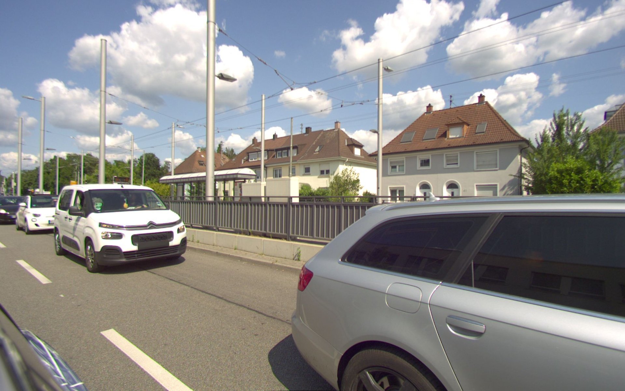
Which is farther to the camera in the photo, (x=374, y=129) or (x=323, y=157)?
(x=323, y=157)

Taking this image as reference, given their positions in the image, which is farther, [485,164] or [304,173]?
[304,173]

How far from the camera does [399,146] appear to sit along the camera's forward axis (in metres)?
34.0

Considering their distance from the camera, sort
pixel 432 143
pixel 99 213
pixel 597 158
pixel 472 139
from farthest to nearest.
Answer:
pixel 432 143 > pixel 472 139 > pixel 597 158 > pixel 99 213

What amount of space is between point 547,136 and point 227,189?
42.7 m

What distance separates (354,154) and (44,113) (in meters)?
31.2

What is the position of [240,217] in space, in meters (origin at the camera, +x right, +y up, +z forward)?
(-1.71, -0.57, 8.27)

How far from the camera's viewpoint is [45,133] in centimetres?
2567

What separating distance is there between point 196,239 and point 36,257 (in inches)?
144

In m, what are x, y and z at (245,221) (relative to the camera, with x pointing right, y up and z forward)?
(-1.56, -0.65, 8.16)

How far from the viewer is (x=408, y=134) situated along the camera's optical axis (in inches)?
1360

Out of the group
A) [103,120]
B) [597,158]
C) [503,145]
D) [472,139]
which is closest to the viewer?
[103,120]

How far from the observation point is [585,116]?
76.1 feet

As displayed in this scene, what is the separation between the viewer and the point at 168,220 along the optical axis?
6916mm

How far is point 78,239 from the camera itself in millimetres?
6754

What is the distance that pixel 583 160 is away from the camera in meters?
20.2

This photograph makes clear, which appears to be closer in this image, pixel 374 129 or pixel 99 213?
pixel 99 213

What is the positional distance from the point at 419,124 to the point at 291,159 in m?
14.5

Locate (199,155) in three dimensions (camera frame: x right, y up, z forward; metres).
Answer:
(-21.94, 7.72, 65.76)

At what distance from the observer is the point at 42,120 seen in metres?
25.5

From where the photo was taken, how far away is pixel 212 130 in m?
9.66

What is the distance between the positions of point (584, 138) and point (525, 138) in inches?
164

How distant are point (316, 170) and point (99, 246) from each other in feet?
115
